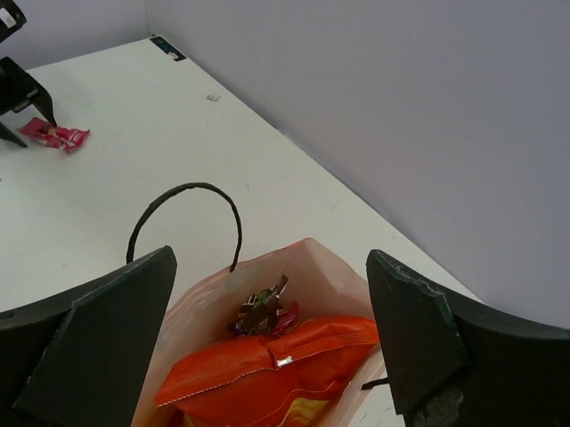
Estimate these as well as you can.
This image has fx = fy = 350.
The depth of the point at (326, 307) is 34.2cm.
The camera is separated from the point at (510, 196) by 53.2cm.
The distance separating the point at (215, 410) and the point at (511, 409) is roughly 22.6cm.
Measured from the camera, the point at (124, 346) is 10.4cm away.
From the camera's viewpoint, the closer of the point at (215, 410) and the point at (523, 172) is the point at (215, 410).
The z-distance from the camera to the point at (511, 409) is 6.0cm.
The direct distance between the point at (523, 172) and the point at (346, 197) works out to 31.2cm.
Relative to the camera, the point at (346, 197) sits at a depth of 72.5cm.
